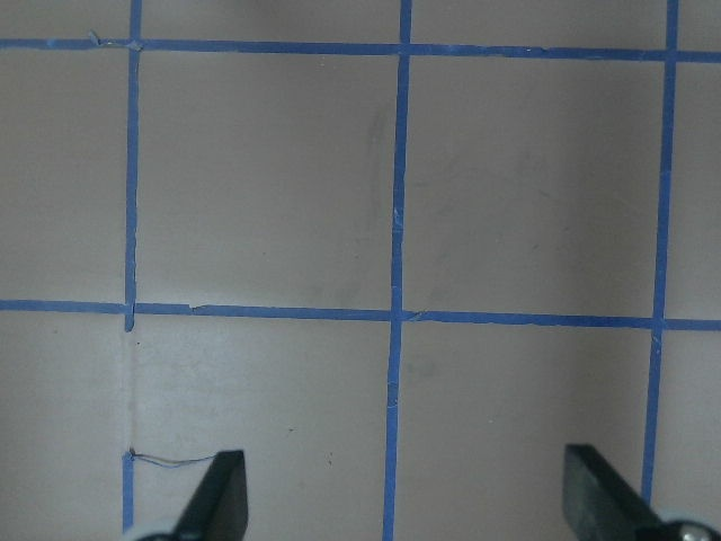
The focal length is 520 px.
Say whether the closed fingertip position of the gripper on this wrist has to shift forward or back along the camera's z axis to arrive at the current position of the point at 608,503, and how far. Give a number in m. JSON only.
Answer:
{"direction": "back", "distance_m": 0.042}

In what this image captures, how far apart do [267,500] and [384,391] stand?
152mm

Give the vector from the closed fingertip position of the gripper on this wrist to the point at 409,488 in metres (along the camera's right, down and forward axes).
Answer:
(0.032, 0.147, 0.331)

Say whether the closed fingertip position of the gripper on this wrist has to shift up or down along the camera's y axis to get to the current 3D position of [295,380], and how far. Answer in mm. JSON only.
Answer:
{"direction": "down", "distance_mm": 44}

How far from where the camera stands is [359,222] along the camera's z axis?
478 mm

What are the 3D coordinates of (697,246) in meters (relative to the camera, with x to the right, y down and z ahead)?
(0.304, -0.022, 0.474)

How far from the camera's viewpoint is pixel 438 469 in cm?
48.9

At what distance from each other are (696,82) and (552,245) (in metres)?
0.192

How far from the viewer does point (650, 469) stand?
486 mm

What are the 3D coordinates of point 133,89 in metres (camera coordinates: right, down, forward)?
(-0.208, -0.164, 0.475)

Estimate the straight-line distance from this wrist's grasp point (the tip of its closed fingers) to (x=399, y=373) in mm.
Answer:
328

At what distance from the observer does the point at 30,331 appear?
489mm

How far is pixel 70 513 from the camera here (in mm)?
498

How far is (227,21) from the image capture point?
47.1 cm

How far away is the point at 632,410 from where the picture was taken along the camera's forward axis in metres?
0.483

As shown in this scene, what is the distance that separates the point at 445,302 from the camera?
1.577 ft

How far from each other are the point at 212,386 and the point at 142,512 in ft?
0.461

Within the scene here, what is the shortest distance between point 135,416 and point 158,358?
5.9 centimetres

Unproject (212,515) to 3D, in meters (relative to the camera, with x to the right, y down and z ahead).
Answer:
(-0.033, 0.054, 0.115)

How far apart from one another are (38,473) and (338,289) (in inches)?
13.28

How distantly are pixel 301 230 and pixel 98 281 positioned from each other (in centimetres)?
19.4

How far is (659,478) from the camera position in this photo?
486mm
